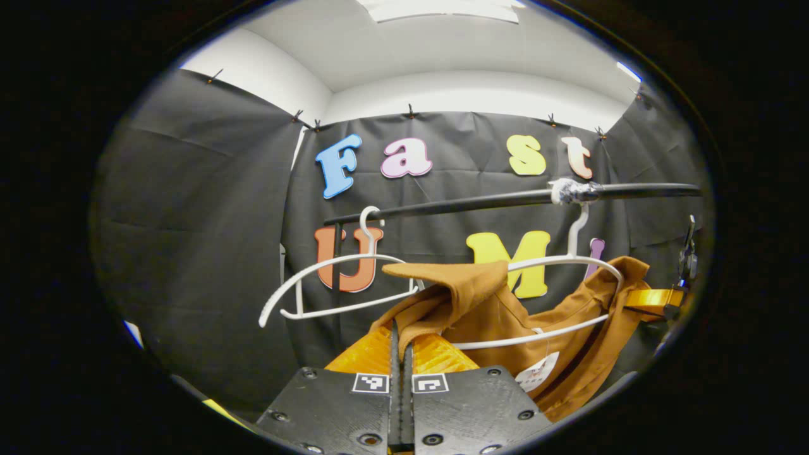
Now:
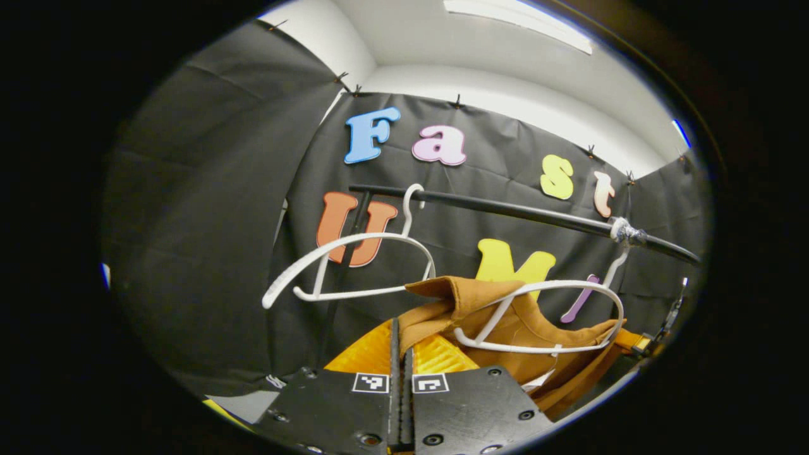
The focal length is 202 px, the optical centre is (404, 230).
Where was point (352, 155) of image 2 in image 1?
[329, 189]
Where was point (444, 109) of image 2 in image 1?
[399, 122]
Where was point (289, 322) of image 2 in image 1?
[317, 354]
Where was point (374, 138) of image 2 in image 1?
[344, 168]
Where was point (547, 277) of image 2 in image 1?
[545, 254]
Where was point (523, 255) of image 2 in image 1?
[514, 240]
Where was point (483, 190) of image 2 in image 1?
[457, 189]
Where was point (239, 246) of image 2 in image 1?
[252, 293]
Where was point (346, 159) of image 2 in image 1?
[325, 195]
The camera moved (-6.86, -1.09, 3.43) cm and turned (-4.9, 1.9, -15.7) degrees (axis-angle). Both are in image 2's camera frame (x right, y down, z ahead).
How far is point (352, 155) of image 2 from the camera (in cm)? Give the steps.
Match in image 1: (329, 189)
Lens distortion: too large to triangulate
Estimated depth: about 77.3 cm
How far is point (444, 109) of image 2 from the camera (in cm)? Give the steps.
Match in image 1: (399, 122)
Lens distortion: too large to triangulate
Estimated depth: about 80.0 cm
